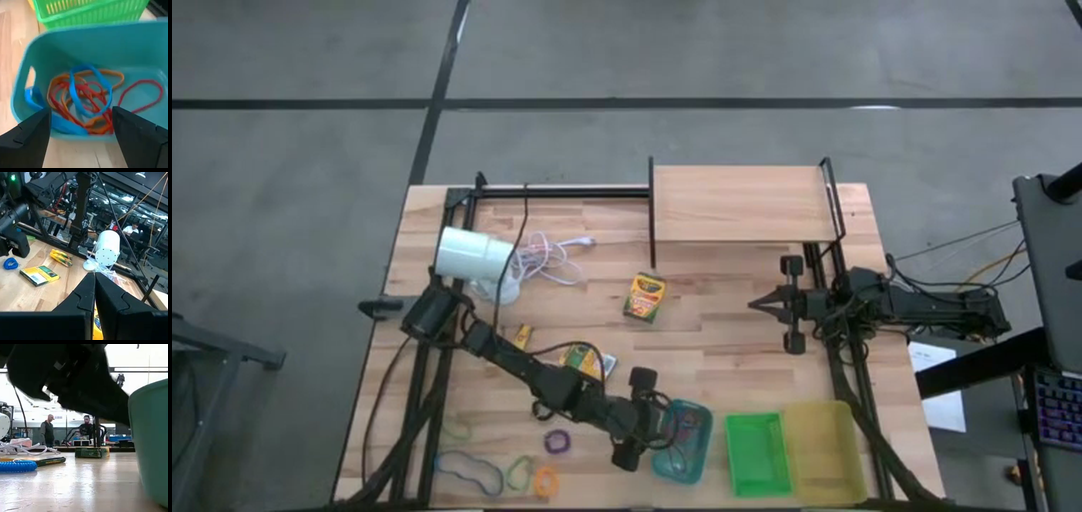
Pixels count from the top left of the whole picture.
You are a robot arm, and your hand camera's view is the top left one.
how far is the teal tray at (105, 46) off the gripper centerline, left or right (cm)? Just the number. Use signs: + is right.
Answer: 2.9
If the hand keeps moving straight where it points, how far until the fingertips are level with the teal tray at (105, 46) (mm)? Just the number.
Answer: 68
